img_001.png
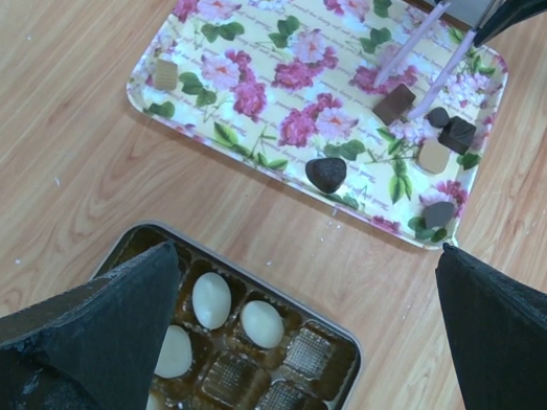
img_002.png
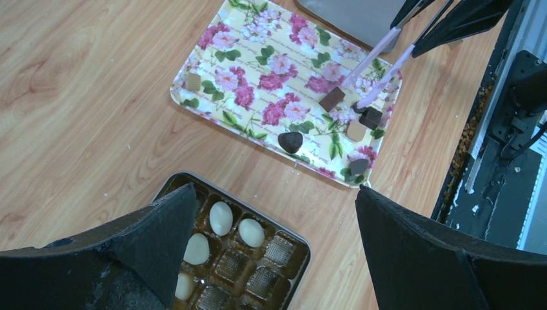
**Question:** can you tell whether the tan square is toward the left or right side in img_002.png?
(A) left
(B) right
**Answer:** B

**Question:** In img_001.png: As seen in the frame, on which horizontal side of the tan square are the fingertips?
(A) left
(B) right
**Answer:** A

